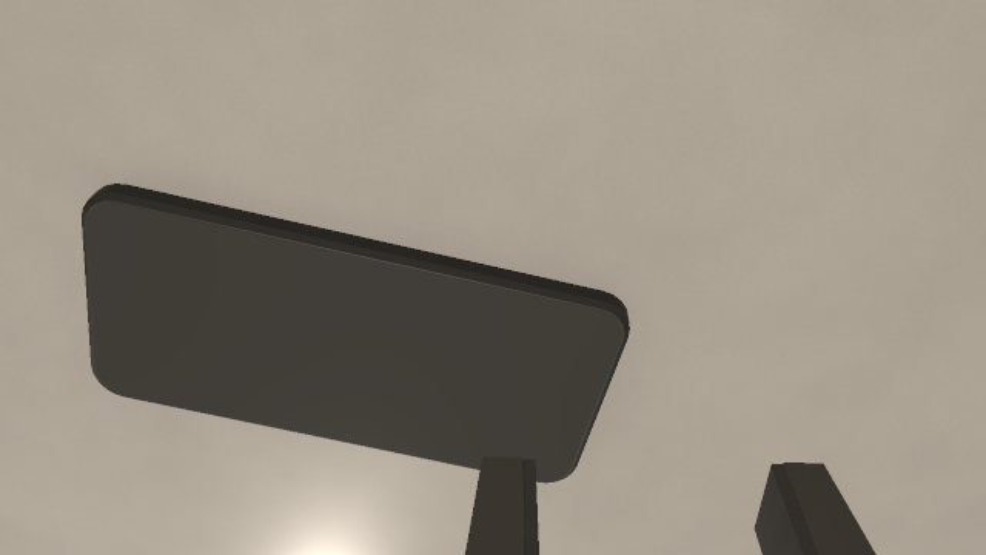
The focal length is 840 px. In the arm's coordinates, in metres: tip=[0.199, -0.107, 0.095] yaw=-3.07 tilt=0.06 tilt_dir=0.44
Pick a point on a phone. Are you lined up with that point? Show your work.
Phone: pixel (342, 333)
Where the gripper would land: (620, 255)
Gap right in the picture ≈ -0.074 m
Gap up in the picture ≈ -0.025 m
Picture right, in the arm's axes = (cos(yaw), sin(yaw)) = (cos(-3.07), sin(-3.07)) = (-0.997, -0.072)
Picture up, in the arm's axes = (-sin(yaw), cos(yaw)) = (0.072, -0.997)
Move = gap right × picture right + gap up × picture up = -0.074 × (-0.997, -0.072) + (-0.025) × (0.072, -0.997) = (0.072, 0.030) m
New position = tip + move = (0.199, -0.107) + (0.072, 0.030) = (0.271, -0.077) m
Distance to move = √(0.072² + 0.030²) = 0.078 m
Lined up (within 0.02 m)? 0.078 ≥ 0.02, so no
